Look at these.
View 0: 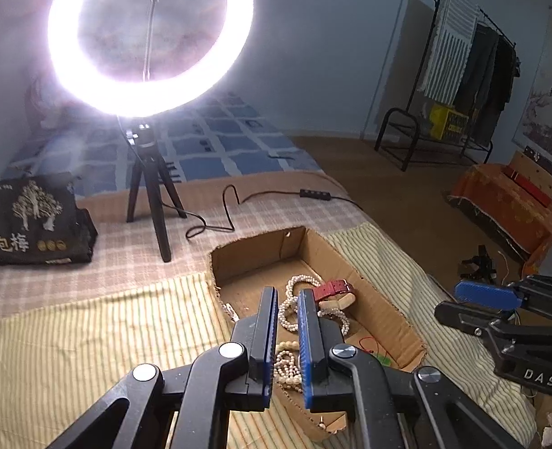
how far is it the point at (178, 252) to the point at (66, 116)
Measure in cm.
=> 87.5 centimetres
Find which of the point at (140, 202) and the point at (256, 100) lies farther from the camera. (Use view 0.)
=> the point at (256, 100)
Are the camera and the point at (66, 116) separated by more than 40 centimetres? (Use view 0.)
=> yes
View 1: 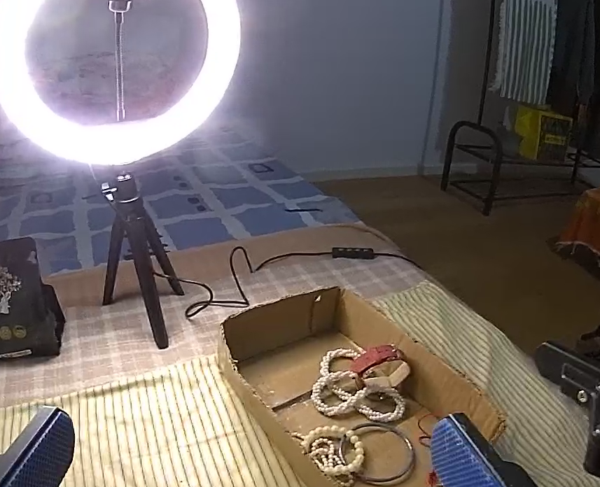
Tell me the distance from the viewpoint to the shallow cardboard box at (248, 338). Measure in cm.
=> 45.4 centimetres
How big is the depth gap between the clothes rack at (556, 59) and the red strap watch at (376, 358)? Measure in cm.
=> 147.3 centimetres
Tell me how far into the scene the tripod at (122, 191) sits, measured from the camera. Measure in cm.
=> 45.2 centimetres
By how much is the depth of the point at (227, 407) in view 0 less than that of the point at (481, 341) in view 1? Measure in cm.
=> 45.2 centimetres
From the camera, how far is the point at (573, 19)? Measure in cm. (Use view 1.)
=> 169.3 centimetres
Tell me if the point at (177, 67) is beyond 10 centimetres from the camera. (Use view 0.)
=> yes
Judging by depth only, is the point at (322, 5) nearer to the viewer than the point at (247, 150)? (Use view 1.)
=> no
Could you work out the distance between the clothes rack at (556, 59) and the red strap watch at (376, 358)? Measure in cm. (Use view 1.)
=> 227.9 centimetres
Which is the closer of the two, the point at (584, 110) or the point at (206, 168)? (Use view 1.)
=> the point at (206, 168)
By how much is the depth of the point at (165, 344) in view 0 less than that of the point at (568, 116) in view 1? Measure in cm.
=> 173.8 centimetres
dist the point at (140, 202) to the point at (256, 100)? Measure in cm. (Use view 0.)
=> 136.8 centimetres
